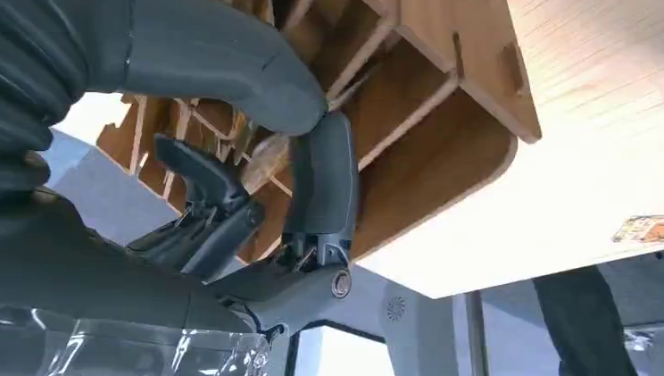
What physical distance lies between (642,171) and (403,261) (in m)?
0.269

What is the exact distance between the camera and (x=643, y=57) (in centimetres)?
23.2

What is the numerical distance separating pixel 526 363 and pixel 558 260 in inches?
164.38

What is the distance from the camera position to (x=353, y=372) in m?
3.498

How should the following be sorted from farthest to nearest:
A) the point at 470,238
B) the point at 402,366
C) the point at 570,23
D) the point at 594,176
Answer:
the point at 402,366 > the point at 470,238 > the point at 594,176 > the point at 570,23

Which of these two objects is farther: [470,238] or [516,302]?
[516,302]

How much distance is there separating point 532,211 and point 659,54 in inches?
7.17

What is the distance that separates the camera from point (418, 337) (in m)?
1.295

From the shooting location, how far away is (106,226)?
2.269 metres

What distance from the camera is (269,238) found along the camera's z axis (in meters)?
0.277

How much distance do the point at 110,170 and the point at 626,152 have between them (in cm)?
195.8

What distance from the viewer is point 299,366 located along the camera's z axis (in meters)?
3.572

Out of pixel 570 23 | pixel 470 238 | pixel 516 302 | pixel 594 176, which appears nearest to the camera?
pixel 570 23

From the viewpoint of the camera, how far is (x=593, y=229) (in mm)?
401

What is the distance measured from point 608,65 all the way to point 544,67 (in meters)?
0.035

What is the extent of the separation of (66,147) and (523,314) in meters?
2.973

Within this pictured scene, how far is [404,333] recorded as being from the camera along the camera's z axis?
135.5 centimetres

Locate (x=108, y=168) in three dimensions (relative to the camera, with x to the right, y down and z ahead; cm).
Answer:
(-105.8, -9.3, 177.5)

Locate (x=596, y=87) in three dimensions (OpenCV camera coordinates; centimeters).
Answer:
(16.9, -6.5, 25.3)

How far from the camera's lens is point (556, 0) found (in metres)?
0.209

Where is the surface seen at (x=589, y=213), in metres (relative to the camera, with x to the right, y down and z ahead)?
(0.247, 0.025, 0.377)

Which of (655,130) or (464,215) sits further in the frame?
(464,215)
